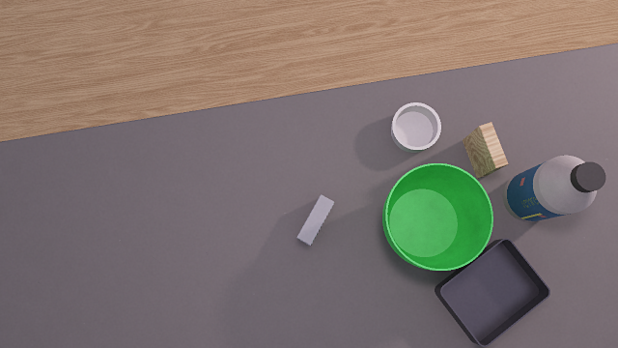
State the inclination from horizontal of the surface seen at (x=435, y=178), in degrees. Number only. 78
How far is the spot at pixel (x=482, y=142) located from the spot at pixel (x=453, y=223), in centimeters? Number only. 11.2
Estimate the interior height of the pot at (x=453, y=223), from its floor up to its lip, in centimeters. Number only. 8.6
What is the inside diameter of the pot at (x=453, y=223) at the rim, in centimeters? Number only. 11.7
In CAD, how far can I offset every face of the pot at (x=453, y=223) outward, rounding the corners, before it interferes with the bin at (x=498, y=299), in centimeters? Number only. 1.6
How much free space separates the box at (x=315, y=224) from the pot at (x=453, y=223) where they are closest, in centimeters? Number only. 6.1
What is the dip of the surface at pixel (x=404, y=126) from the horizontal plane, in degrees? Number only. 0
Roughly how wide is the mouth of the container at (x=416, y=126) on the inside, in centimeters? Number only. 5.5
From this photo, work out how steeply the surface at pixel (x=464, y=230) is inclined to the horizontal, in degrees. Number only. 71
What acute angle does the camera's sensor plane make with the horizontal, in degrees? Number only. 10
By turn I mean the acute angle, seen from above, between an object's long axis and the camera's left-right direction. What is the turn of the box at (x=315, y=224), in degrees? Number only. 61
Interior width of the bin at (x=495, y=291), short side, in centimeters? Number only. 8.3
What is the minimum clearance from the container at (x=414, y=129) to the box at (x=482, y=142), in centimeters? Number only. 3.5
